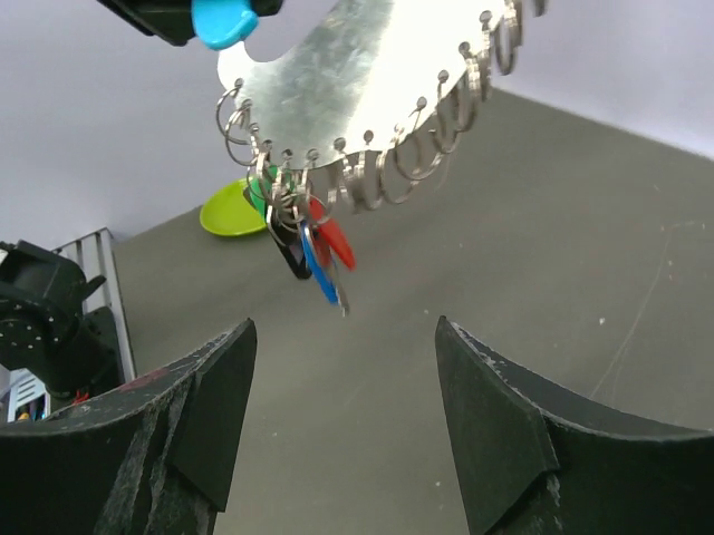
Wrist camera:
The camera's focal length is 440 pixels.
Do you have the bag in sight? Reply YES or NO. NO
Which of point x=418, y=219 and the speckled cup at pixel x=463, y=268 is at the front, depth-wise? not in the image
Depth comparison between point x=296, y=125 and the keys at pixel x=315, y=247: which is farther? the keys at pixel x=315, y=247
